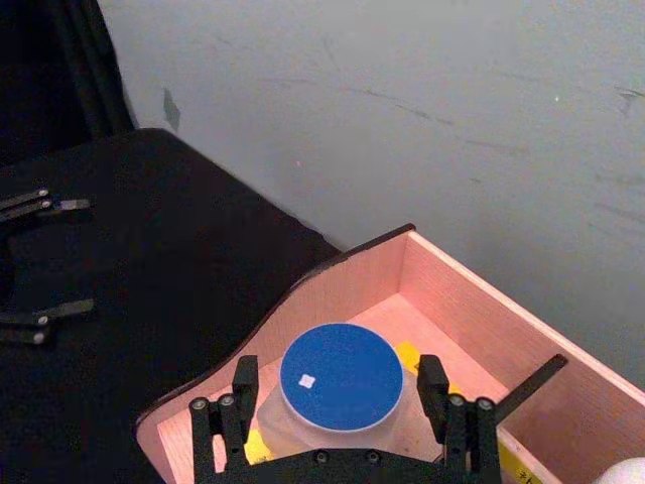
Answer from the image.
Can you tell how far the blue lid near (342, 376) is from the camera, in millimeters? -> 144 mm or so.
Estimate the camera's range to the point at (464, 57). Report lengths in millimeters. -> I'd estimate 249 mm.
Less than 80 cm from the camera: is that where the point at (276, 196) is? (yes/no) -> yes
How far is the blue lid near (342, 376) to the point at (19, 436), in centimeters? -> approx 28.7 cm
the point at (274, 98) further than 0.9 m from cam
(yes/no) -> no
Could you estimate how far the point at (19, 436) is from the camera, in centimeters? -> The depth is 29.0 cm.
